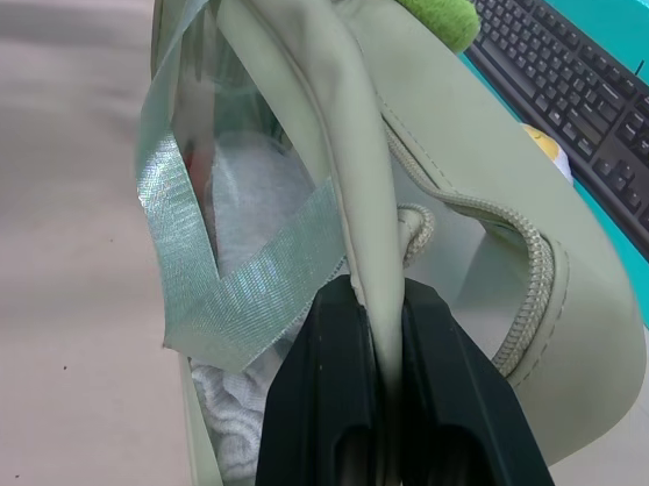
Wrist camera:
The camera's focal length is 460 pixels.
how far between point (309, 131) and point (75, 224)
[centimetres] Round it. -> 21
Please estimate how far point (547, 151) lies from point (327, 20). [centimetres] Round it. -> 32
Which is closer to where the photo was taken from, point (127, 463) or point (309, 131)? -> point (309, 131)
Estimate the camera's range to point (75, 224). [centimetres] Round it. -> 26
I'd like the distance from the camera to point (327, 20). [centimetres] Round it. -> 11
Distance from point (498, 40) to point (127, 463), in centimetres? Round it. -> 48
